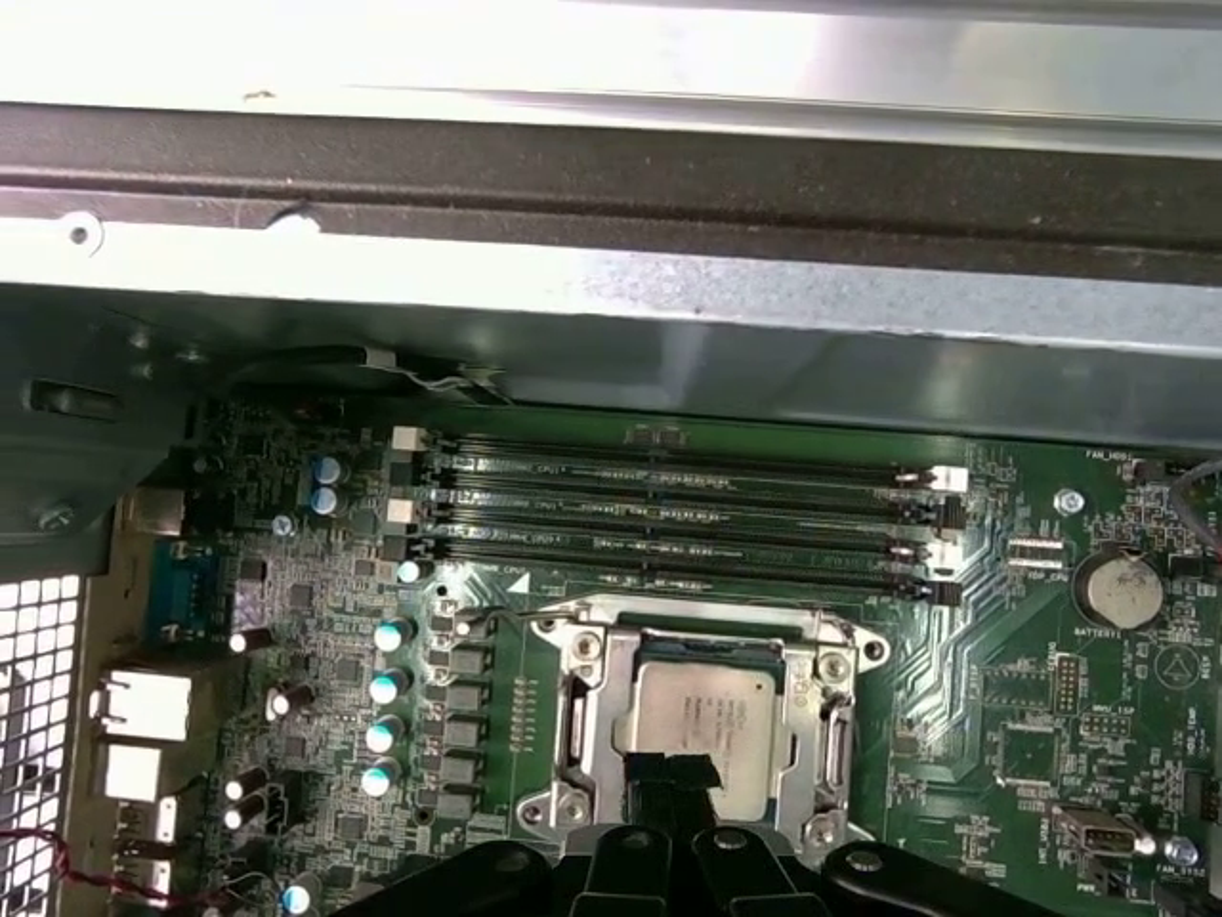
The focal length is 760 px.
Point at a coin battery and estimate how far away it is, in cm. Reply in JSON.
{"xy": [1117, 589], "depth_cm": 20.6}
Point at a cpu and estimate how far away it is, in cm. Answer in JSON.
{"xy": [703, 707], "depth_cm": 20.9}
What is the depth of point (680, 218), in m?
0.07
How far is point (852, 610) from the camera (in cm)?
21.5
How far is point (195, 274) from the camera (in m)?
0.08
